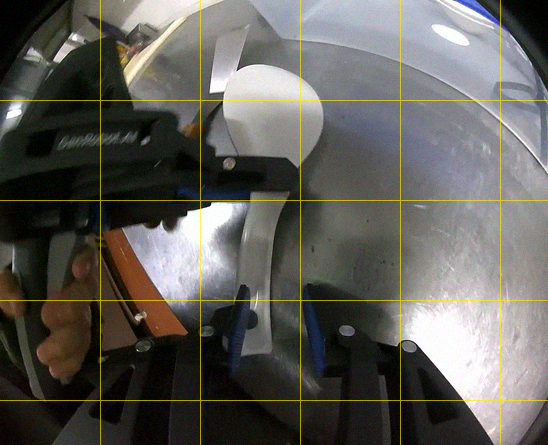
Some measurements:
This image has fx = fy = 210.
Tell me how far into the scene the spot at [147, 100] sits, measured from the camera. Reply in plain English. The spot at [147, 100] lies at roughly 0.269 meters from the camera.
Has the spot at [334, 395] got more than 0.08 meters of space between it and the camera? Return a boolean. true
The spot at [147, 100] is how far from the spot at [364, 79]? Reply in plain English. A string stretched from the spot at [364, 79] to the spot at [147, 100] would measure 0.356 meters.
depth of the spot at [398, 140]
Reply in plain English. The image puts the spot at [398, 140] at a depth of 0.104 meters.
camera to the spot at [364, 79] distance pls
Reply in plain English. The camera sees the spot at [364, 79] at a depth of 0.114 meters.
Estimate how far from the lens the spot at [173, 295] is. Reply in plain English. The distance from the camera to the spot at [173, 295] is 0.177 meters.
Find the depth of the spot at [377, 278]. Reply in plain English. Looking through the camera, the spot at [377, 278] is about 0.108 meters away.
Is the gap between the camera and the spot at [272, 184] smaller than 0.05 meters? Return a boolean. false
